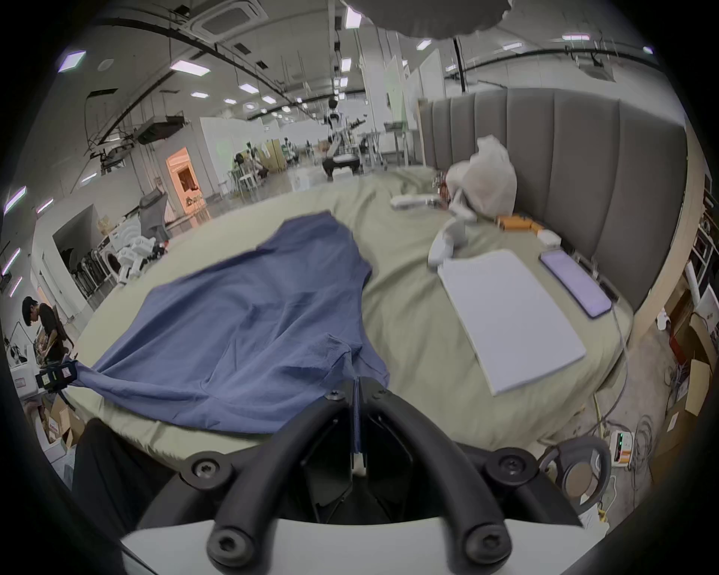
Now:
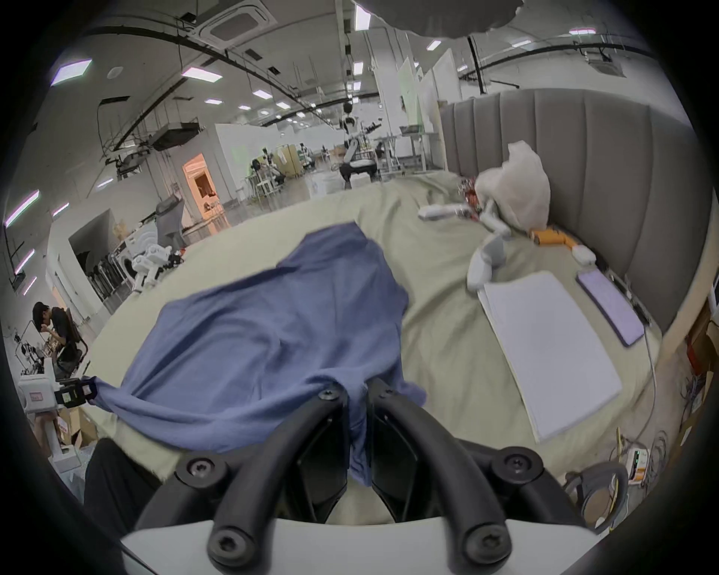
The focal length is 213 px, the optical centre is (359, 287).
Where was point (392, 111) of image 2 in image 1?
[377, 108]
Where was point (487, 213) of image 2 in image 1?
[455, 202]
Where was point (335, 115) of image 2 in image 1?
[320, 110]
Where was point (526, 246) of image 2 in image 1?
[490, 230]
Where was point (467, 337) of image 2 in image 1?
[424, 303]
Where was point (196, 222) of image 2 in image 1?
[178, 216]
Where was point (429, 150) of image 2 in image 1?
[412, 147]
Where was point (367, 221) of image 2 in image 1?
[342, 210]
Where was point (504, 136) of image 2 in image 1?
[477, 132]
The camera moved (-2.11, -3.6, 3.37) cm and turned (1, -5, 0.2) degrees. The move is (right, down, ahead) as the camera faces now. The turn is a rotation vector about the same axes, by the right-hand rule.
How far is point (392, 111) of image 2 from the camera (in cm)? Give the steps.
Match in image 1: (377, 108)
Lens distortion: too large to triangulate
Depth by eye ≈ 415.2 cm
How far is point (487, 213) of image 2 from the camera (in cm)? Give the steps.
Match in image 1: (455, 202)
Lens distortion: too large to triangulate
Depth by eye ≈ 43.2 cm
